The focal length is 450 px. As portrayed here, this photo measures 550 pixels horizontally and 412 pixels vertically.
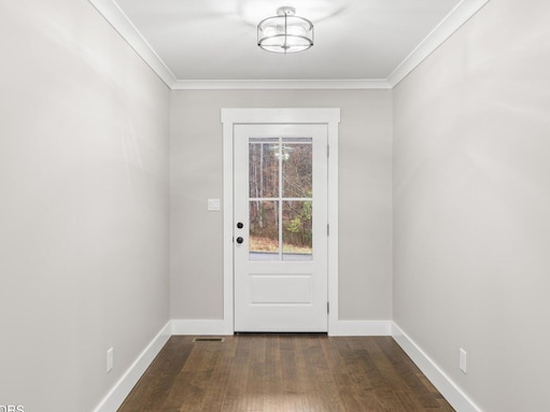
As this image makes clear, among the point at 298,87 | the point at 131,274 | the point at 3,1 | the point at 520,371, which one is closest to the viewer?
the point at 3,1

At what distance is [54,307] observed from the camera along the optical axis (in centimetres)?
197

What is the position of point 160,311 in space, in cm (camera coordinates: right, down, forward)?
(-99, 91, 392)

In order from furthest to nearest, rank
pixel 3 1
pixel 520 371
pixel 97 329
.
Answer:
pixel 97 329 > pixel 520 371 > pixel 3 1

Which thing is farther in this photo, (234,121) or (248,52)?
(234,121)

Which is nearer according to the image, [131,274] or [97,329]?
[97,329]

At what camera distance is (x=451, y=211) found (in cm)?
284

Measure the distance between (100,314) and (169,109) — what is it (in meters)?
2.29

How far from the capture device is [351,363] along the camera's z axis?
3562 mm

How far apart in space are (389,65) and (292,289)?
2194 mm

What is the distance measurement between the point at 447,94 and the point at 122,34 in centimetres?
209

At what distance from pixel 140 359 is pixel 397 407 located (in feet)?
5.90

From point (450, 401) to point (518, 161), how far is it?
1.62 meters

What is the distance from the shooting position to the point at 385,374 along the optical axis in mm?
3328

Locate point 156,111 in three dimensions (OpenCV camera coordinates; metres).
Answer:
(-0.99, -0.79, 3.76)

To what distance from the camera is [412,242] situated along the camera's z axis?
3653 millimetres

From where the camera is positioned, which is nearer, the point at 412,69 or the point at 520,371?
the point at 520,371

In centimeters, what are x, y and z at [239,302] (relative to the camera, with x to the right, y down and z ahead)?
(-34, 92, 430)

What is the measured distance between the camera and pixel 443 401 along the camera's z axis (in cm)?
288

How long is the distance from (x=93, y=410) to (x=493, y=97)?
2637 mm

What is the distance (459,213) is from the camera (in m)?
2.72

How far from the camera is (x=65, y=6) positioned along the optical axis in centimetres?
205

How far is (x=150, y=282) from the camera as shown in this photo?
11.7ft
